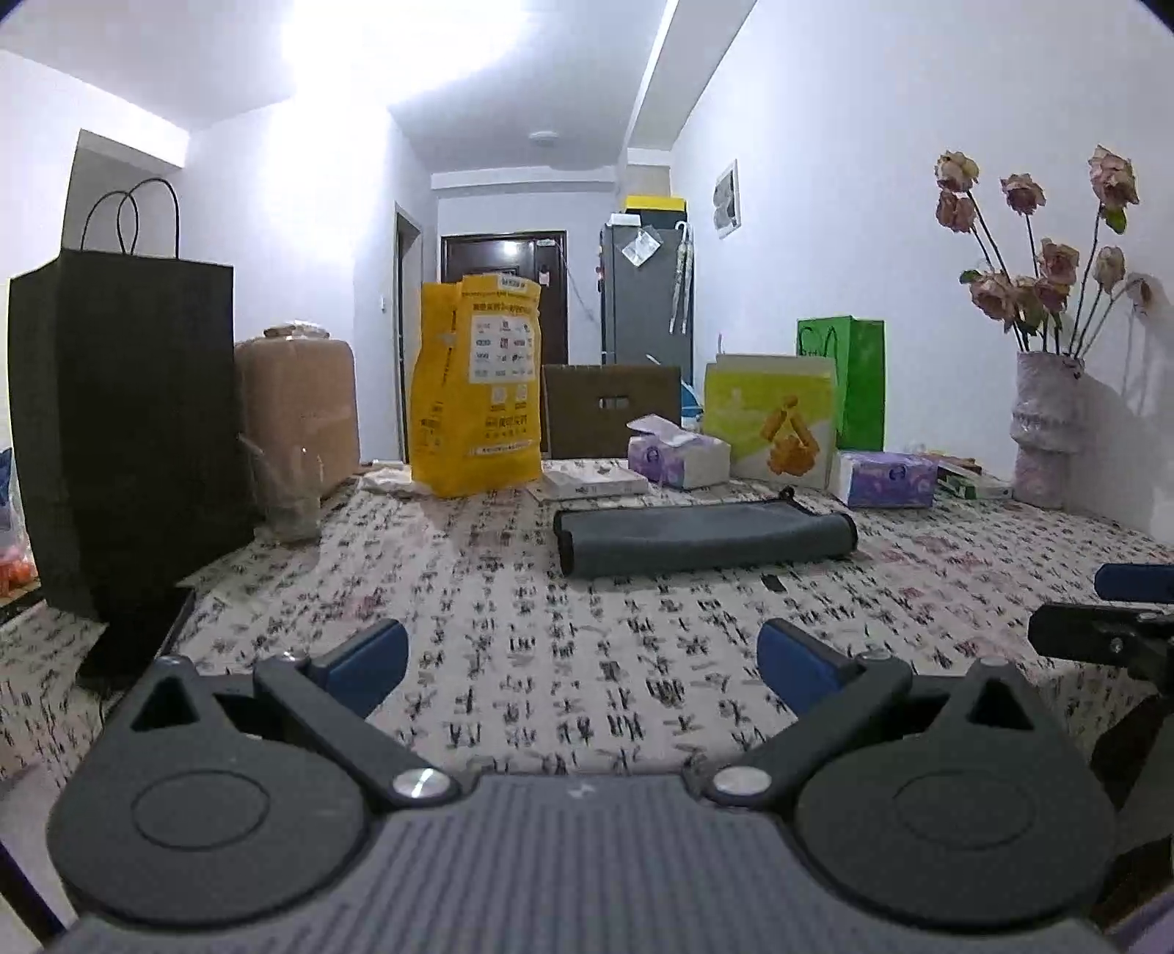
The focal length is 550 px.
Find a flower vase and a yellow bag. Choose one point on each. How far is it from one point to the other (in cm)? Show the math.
Flower vase: at (1046, 430), depth: about 60.2 cm
Yellow bag: at (478, 382), depth: about 72.5 cm
Difference in the image plane: about 84.0 cm
Depth difference = 72.5 - 60.2 = 12.3 cm
Straight-line distance = sqrt(difference in the image plane^2 + depth difference^2) = sqrt(84.0^2 + 12.3^2) = 84.9 cm
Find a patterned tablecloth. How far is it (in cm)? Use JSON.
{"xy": [514, 632], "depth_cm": 38.2}
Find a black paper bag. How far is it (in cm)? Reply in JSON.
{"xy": [125, 434], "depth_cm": 35.9}
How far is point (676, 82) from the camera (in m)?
2.492
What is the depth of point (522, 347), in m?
0.757
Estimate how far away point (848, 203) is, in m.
1.335
